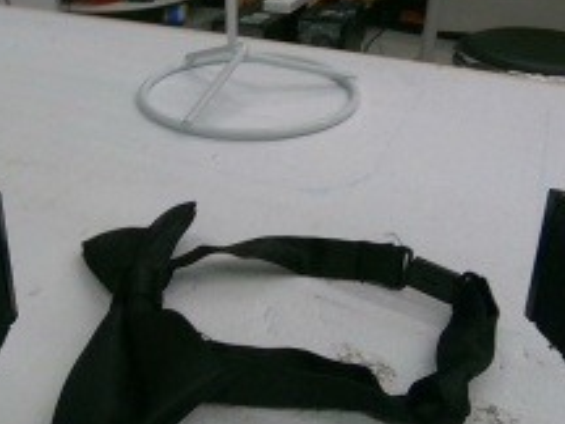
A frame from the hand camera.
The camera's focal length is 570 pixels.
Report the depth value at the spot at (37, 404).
15.5 centimeters
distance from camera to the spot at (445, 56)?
184.9 centimeters
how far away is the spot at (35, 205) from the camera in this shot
23.8 centimeters
